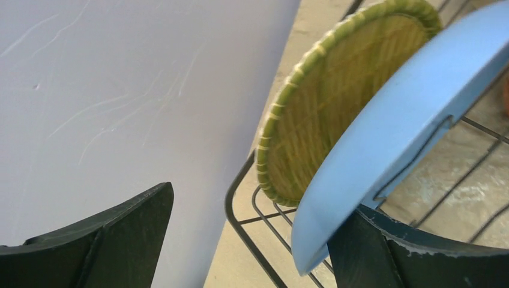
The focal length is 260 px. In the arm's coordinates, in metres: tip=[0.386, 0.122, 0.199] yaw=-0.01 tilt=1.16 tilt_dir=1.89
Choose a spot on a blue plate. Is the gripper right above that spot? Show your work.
Blue plate: at (428, 94)
Going straight down, the gripper lands at: (348, 194)
Offset right in the picture ≈ 0.093 m
Offset up in the picture ≈ 0.029 m
Picture right, in the arm's axes = (cos(yaw), sin(yaw)) = (cos(-0.01), sin(-0.01)) = (1.000, -0.010)
Picture up, in the arm's axes = (-sin(yaw), cos(yaw)) = (0.010, 1.000)
Move = offset right × picture right + offset up × picture up = 0.093 × (1.000, -0.010) + 0.029 × (0.010, 1.000) = (0.093, 0.028) m
Target = tip + move = (0.386, 0.122) + (0.093, 0.028) = (0.479, 0.150) m
Distance to move = √(0.093² + 0.028²) = 0.097 m
Lined up (within 0.02 m)? 0.097 ≥ 0.02, so no
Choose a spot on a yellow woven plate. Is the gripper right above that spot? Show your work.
Yellow woven plate: at (345, 68)
Going straight down, the gripper lands at: (348, 194)
Offset right in the picture ≈ 0.048 m
Offset up in the picture ≈ 0.079 m
Picture right, in the arm's axes = (cos(yaw), sin(yaw)) = (cos(-0.01), sin(-0.01)) = (1.000, -0.010)
Picture up, in the arm's axes = (-sin(yaw), cos(yaw)) = (0.010, 1.000)
Move = offset right × picture right + offset up × picture up = 0.048 × (1.000, -0.010) + 0.079 × (0.010, 1.000) = (0.049, 0.079) m
Target = tip + move = (0.386, 0.122) + (0.049, 0.079) = (0.435, 0.201) m
Distance to move = √(0.049² + 0.079²) = 0.093 m
Lined up (within 0.02 m)? 0.093 ≥ 0.02, so no
